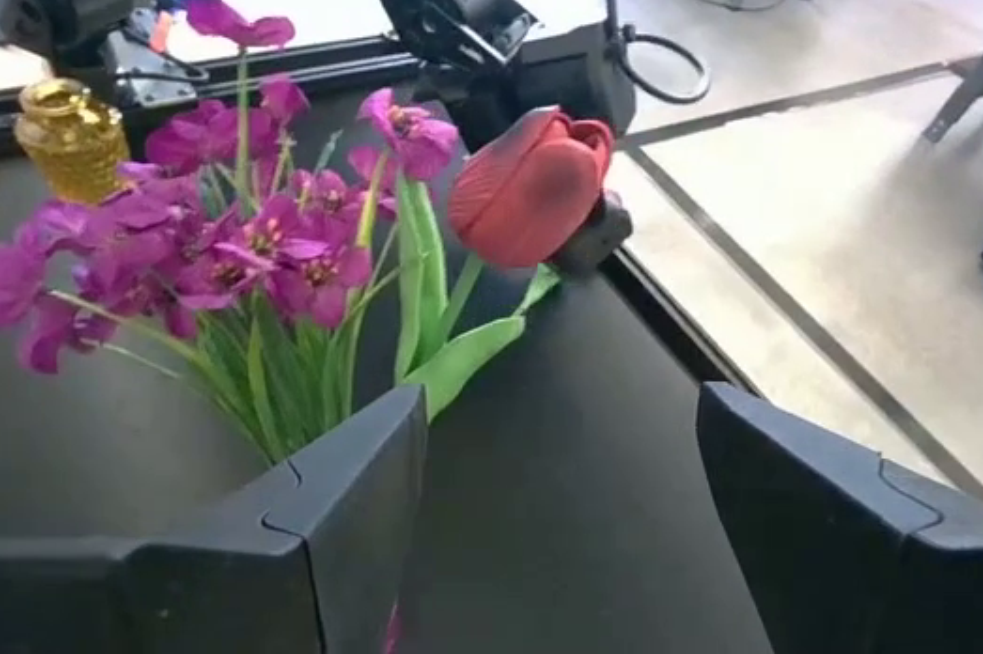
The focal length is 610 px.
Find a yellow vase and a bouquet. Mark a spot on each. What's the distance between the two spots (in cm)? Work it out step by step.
Yellow vase: pixel (68, 130), depth ≈ 48.5 cm
Bouquet: pixel (232, 265), depth ≈ 19.5 cm
Gap across the image ≈ 29.9 cm
Depth gap = 48.5 - 19.5 = 29.0 cm
Straight-line distance = sqrt(gap across the image^2 + depth gap^2) = sqrt(29.9^2 + 29.0^2) = 41.7 cm
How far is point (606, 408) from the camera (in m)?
0.50
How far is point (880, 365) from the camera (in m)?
1.71
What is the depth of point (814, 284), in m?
1.86
